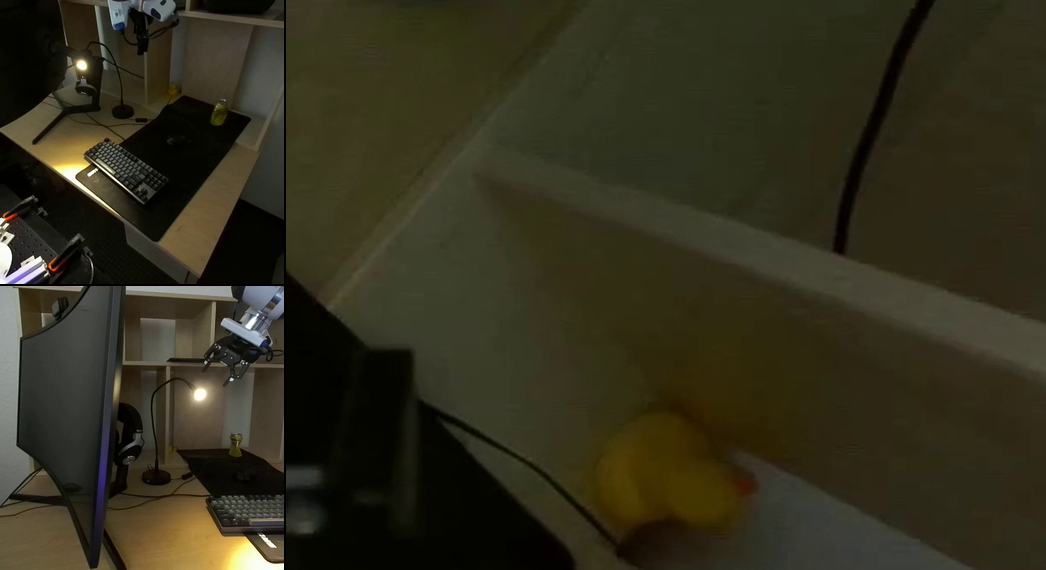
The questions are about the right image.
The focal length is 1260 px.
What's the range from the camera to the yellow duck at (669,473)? 67.6 cm
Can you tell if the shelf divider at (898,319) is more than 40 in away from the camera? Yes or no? No
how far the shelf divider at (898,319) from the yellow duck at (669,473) 26.3 cm
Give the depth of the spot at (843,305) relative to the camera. 45.6 cm
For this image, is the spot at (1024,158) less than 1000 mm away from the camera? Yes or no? Yes
